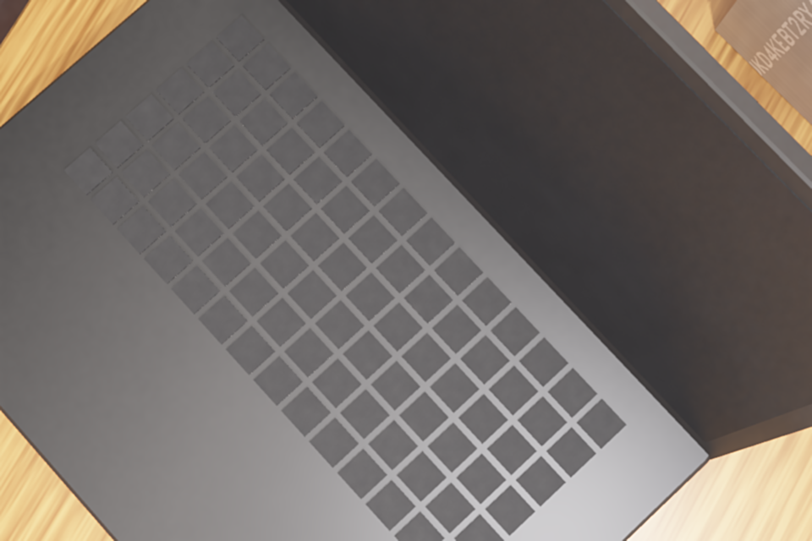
What is the distance between pixel [40, 62] and the laptop at [398, 270], measured point to point? Measure in cm. Just the number.
20.3
Give me the range from the camera to the laptop at [398, 270]. Measure in cm. Just the number.
55.8
Please give distance of pixel [680, 11] from pixel [469, 281]. Measure in cm. Just the number.
17.1
Tell me the distance from the camera to pixel [40, 62]. Measure in cm. Just the number.
58.5
i need the depth for pixel [417, 145]
Measure in cm. Just the number.
56.5
How far into the scene is pixel [63, 457], counting from the camera? Measure in cm. Just the number.
54.7
Between pixel [144, 68] and pixel [417, 145], how far is it? Measure in cm. Just the number.
13.5
